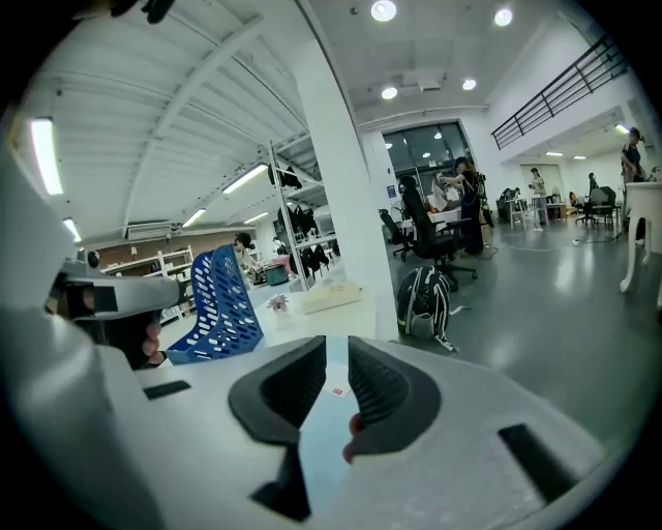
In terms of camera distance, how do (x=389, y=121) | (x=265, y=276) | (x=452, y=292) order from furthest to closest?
(x=389, y=121)
(x=265, y=276)
(x=452, y=292)

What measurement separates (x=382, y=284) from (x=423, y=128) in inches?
286.31

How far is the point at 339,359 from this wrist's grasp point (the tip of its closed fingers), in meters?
0.24

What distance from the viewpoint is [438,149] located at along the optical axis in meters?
4.60

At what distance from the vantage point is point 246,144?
2.08m

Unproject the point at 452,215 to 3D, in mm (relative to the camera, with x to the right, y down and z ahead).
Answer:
(1889, -710, 2080)

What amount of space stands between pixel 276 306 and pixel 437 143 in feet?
24.56

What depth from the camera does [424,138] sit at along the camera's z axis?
4656 millimetres

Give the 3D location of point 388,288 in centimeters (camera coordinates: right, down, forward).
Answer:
(31.3, 15.8, 85.4)

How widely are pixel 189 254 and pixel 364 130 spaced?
783.0cm

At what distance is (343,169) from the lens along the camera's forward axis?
0.79 m

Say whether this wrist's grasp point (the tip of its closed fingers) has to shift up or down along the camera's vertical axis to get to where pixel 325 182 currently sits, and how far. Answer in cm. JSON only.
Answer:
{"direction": "up", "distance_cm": 50.1}

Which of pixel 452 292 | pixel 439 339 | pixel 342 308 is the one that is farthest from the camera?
pixel 452 292

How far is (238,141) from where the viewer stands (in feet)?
6.30

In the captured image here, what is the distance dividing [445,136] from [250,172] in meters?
6.99

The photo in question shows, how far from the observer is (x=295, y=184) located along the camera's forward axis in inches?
58.18

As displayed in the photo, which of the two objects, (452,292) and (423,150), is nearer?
(452,292)

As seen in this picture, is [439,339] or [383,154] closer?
[439,339]

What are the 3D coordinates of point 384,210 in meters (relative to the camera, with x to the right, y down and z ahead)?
(1.181, -1.161, 3.447)

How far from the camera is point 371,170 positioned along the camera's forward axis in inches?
214.69

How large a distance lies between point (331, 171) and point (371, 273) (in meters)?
0.63

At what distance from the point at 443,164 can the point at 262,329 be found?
7222mm

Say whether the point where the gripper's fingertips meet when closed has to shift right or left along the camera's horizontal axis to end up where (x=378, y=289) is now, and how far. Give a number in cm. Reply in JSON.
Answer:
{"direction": "right", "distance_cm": 26.4}

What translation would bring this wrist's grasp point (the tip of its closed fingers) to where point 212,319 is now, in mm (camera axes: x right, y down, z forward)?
(-335, 113, 255)

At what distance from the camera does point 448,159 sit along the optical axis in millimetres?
4560

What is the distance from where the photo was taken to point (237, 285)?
0.41 metres

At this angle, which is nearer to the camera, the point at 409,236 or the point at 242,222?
the point at 409,236
